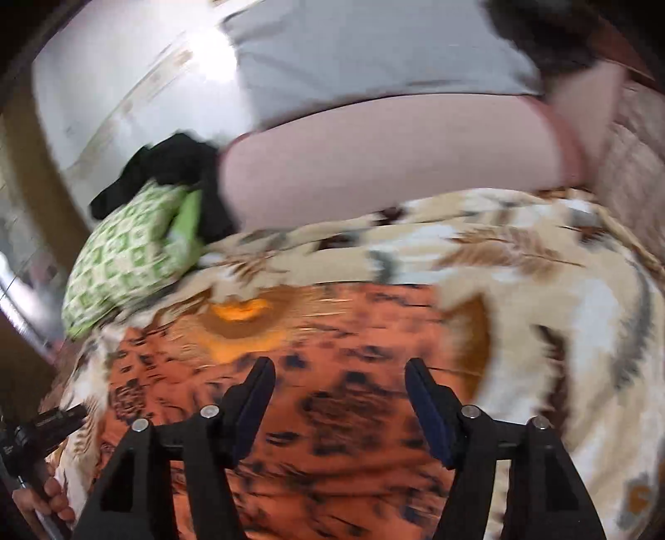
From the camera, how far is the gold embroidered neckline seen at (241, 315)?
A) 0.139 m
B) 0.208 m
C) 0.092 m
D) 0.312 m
D) 0.312 m
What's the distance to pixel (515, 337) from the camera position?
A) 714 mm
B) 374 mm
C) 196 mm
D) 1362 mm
C) 196 mm
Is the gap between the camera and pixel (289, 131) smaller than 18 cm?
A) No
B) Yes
A) No
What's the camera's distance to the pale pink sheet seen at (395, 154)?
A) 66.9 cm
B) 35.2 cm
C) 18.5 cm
B) 35.2 cm
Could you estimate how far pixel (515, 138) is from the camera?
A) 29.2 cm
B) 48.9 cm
A) 29.2 cm
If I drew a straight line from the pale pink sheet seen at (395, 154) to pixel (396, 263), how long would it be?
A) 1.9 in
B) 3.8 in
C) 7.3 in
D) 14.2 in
C) 7.3 in
